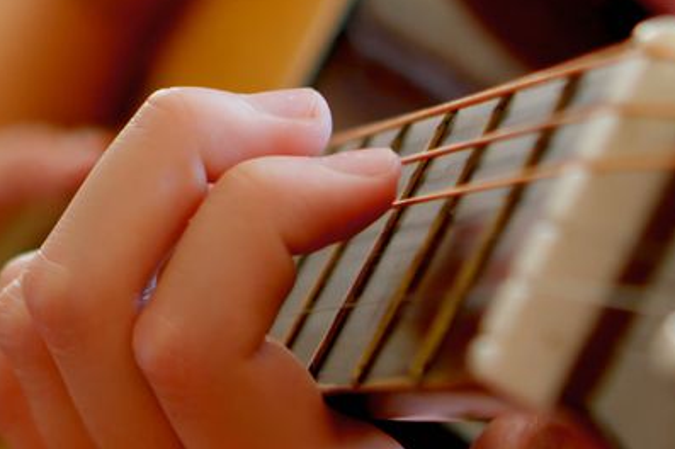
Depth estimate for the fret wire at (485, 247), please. ~30.2 cm.
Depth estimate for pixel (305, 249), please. ~31.7 cm.
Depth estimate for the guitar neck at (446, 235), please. ~31.0 cm.
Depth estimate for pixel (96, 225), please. ~32.7 cm.
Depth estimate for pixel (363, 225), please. ~31.8 cm.
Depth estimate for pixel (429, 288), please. ~31.0 cm.
